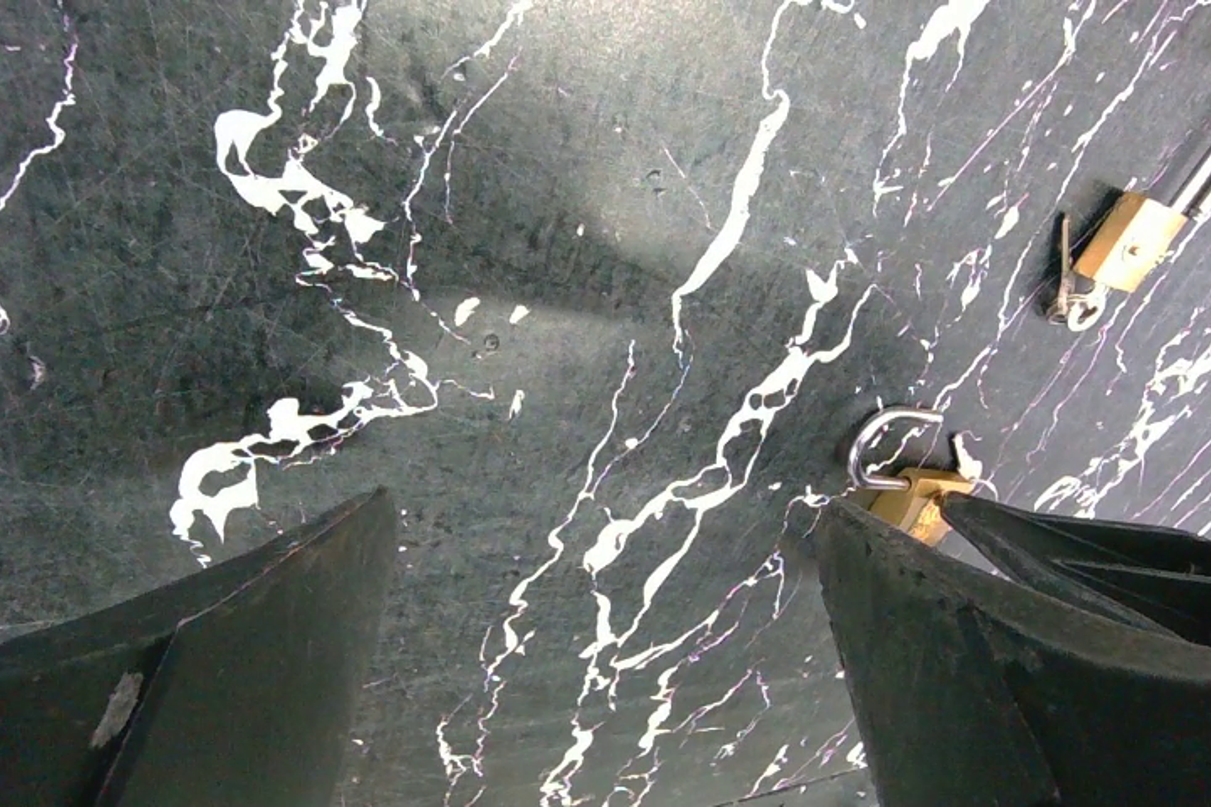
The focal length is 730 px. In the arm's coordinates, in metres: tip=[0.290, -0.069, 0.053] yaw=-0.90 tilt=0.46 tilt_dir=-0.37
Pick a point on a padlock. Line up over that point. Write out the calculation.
Padlock: pixel (1142, 226)
Spot straight below the gripper: (543, 400)
Error right in the picture: about 0.181 m
Error up in the picture: about 0.022 m
Picture right, in the arm's axes = (cos(yaw), sin(yaw)) = (cos(-0.90), sin(-0.90)) = (0.622, -0.783)
Picture up, in the arm's axes = (-sin(yaw), cos(yaw)) = (0.783, 0.622)
Move = error right * picture right + error up * picture up = 0.181 * (0.622, -0.783) + 0.022 * (0.783, 0.622) = (0.130, -0.128) m
Goal = tip + move = (0.290, -0.069) + (0.130, -0.128) = (0.420, -0.197) m
Distance to move = sqrt(0.130^2 + (-0.128)^2) = 0.182 m
Already lined up (within 0.02 m)? 0.182 >= 0.02, so no
